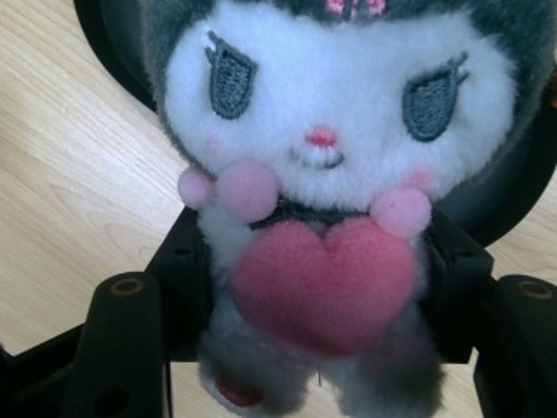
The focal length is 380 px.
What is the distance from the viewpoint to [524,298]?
0.07 metres

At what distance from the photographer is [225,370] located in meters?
0.08

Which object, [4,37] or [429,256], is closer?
[429,256]

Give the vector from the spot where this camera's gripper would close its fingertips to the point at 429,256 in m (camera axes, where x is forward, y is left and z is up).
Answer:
(-0.035, -0.023, -0.003)

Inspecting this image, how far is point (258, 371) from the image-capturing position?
7.4cm

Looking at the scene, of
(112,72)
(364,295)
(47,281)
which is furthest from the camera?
(47,281)

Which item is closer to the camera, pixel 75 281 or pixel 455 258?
pixel 455 258

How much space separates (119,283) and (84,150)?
0.22m

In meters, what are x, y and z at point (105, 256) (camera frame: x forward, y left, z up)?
(0.271, 0.125, -0.035)

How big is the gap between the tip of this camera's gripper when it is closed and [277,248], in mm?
45

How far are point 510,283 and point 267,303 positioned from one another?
0.150 ft

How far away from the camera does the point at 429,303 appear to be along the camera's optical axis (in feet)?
0.25

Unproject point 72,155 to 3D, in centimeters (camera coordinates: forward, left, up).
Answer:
(25.8, 14.2, 3.7)

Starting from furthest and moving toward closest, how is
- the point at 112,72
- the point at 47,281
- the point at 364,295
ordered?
1. the point at 47,281
2. the point at 112,72
3. the point at 364,295

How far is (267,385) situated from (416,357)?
0.03 metres

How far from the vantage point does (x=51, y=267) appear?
0.907 feet

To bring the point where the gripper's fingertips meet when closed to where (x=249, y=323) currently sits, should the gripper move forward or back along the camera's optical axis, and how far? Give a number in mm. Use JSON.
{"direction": "back", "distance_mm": 39}

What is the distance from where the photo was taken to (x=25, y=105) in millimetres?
254

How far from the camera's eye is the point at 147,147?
25.3 cm

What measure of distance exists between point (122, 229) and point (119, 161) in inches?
1.88

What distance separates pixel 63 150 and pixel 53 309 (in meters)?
0.12

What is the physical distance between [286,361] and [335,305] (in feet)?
0.06

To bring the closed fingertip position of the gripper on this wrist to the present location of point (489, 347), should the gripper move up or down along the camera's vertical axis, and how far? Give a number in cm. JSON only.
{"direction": "down", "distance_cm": 1.9}

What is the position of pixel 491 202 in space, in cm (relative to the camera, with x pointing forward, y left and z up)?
(23.7, -13.3, 0.4)

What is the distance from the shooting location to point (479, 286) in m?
0.07

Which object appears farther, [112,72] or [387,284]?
[112,72]

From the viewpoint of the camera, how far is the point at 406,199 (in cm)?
6.4
